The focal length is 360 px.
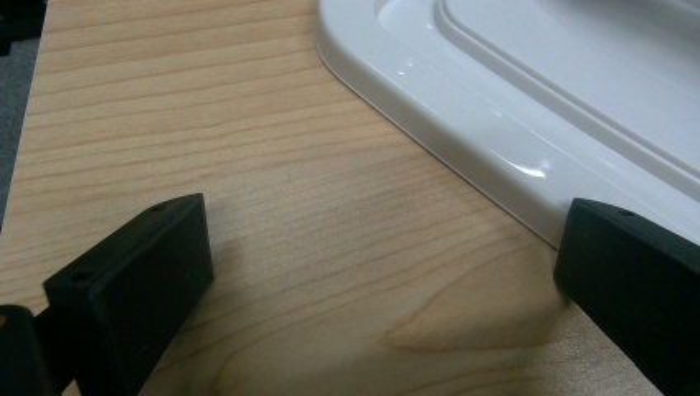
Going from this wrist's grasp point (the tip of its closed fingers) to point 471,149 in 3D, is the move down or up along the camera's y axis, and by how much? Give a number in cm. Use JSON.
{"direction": "up", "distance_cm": 2.2}

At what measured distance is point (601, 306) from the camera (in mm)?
76

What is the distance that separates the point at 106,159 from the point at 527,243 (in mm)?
133

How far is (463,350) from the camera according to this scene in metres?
0.09

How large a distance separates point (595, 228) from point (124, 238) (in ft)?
0.31

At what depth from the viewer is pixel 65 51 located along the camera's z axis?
13.3 cm

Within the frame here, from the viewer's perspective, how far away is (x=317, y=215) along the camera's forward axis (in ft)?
0.35

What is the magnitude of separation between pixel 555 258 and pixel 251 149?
0.10m

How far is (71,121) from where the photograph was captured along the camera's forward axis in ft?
0.39

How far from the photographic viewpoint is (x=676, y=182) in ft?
0.37

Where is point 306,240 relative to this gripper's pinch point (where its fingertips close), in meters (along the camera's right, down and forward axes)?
(-0.022, 0.005, -0.009)

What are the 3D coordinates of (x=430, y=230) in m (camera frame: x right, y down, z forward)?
(0.024, 0.009, 0.106)

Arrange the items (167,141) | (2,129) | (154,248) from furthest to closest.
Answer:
(2,129) → (167,141) → (154,248)

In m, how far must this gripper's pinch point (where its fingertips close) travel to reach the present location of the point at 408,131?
0.03

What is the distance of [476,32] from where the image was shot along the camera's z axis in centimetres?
13.5

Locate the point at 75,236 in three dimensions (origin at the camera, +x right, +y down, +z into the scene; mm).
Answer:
(-80, 11, 103)

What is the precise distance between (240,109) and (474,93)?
7.9cm

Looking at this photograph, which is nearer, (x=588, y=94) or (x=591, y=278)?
(x=591, y=278)

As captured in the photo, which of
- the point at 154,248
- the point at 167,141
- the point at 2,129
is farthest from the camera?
the point at 2,129

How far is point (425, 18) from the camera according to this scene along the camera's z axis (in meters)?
0.14

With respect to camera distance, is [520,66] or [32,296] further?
[520,66]

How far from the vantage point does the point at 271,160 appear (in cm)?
11.5

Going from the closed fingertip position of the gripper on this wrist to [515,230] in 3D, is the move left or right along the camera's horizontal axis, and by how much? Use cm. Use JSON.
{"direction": "right", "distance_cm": 4.0}

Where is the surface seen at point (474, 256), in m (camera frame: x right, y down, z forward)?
(0.036, 0.017, 0.103)

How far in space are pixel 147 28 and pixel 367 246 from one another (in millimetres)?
121

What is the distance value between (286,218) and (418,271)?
0.04 meters

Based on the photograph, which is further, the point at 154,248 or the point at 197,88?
the point at 197,88
